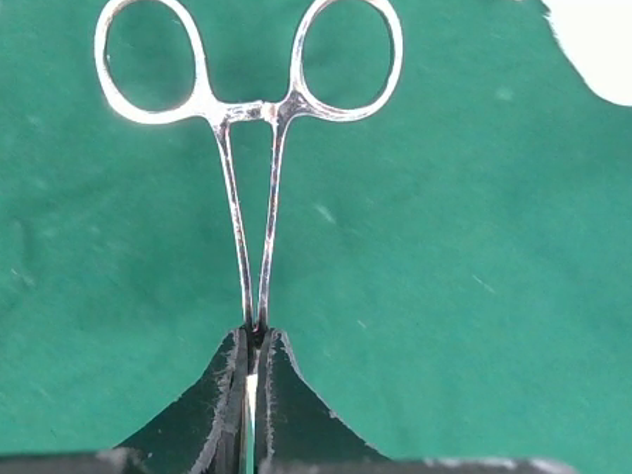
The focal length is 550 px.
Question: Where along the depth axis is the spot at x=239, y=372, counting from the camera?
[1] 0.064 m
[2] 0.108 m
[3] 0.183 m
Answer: [2] 0.108 m

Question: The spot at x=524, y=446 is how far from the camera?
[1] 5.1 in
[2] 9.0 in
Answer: [2] 9.0 in

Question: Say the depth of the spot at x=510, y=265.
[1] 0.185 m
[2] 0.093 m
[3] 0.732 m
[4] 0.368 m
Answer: [1] 0.185 m

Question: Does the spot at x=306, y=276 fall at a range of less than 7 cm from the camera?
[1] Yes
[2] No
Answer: [2] No

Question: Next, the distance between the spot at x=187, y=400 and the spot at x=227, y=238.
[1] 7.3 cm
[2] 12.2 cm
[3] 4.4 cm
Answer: [1] 7.3 cm

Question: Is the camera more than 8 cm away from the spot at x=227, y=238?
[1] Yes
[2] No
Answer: [1] Yes

